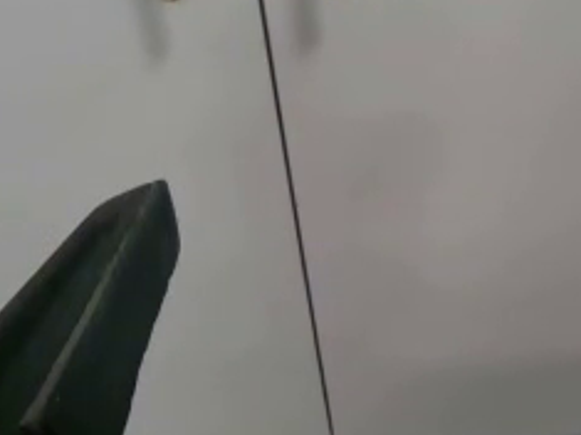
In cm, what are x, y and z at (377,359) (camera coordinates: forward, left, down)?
(61.4, -6.8, 10.9)

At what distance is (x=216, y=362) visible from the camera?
60.9 cm

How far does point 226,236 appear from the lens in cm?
52.8

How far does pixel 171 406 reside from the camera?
642 millimetres

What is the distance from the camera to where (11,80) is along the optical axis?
1.478 feet

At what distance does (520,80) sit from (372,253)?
0.156m

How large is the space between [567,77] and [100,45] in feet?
0.844

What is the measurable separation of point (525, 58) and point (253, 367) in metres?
0.309

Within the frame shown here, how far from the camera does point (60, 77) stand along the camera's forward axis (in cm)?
45.0

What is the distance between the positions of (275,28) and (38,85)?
12.9 cm

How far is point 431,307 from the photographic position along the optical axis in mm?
577

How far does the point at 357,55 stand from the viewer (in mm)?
445

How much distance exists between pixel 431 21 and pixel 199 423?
1.258 feet

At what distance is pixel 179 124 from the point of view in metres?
0.472

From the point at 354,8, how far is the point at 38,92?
17.4 centimetres

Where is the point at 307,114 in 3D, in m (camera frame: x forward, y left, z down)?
(0.470, -0.012, -0.059)

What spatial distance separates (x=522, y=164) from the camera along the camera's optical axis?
49.3 centimetres

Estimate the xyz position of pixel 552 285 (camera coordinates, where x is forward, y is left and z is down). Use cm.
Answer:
(56.3, -19.0, 4.9)
